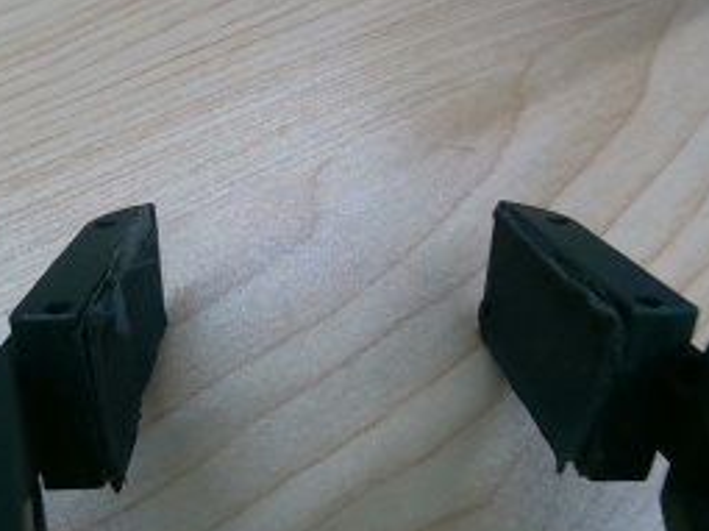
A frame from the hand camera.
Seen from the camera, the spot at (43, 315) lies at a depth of 6.4 cm.
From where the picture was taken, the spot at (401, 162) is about 12.6 cm away.
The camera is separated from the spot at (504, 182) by 12.6 cm.
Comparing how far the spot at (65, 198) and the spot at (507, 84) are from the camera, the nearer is the spot at (65, 198).
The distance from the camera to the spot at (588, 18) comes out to 15.0 cm.
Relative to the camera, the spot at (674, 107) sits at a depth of 14.0 cm.
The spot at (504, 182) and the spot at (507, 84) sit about 2.6 cm from each other.
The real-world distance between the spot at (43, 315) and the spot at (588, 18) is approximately 14.0 cm.
